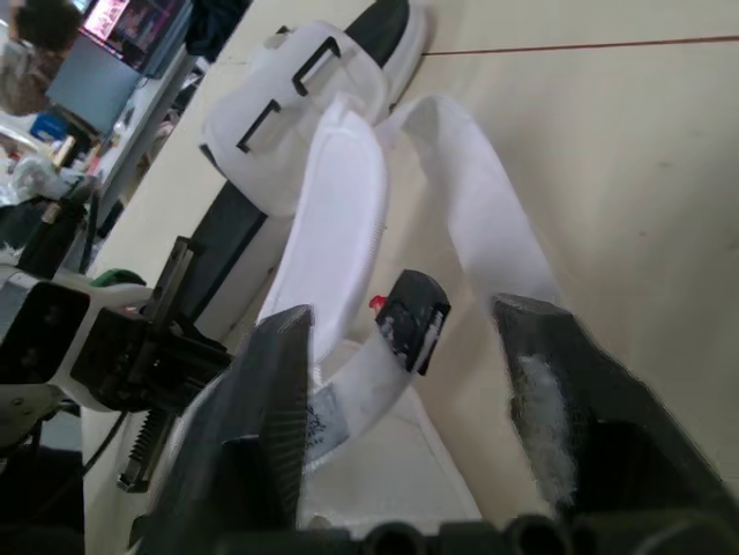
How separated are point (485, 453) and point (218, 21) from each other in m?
1.086

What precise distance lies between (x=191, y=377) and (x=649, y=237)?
20.3 centimetres

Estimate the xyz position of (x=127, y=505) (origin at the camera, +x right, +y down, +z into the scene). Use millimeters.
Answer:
(-141, 130, 263)

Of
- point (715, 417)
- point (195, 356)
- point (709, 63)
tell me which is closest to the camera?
point (715, 417)

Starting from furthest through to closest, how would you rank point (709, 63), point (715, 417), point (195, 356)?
point (195, 356) → point (709, 63) → point (715, 417)

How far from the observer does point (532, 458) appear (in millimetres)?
80

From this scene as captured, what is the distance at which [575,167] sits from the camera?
0.148m

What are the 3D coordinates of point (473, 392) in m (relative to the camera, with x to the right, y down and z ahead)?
(0.031, 0.034, 0.138)

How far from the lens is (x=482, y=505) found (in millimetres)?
123

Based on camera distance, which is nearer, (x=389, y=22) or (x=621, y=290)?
(x=621, y=290)

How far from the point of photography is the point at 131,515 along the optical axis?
0.256 metres

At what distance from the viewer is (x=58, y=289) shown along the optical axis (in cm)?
18.4

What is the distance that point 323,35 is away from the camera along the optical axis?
0.239 meters

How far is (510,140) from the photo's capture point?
17.3 cm

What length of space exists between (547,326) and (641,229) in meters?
0.067

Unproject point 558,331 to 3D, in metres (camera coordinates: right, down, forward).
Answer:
(0.033, 0.009, 0.079)

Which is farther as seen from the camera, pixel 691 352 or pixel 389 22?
pixel 389 22

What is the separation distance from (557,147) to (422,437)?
0.355 feet

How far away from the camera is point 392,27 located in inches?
10.00

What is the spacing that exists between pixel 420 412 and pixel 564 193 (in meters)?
0.085

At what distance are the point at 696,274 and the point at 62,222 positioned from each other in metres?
0.230

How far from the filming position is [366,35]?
269 mm
